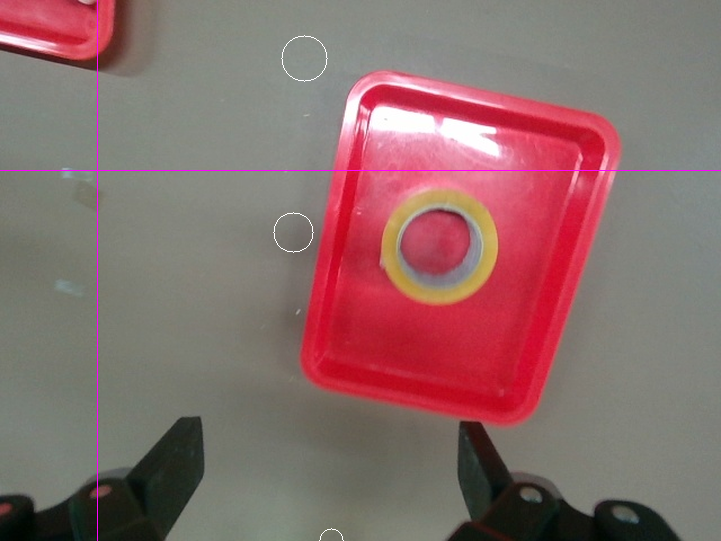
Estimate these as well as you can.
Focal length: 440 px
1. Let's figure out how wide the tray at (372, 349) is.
26.2 centimetres
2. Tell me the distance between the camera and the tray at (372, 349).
49.5 centimetres
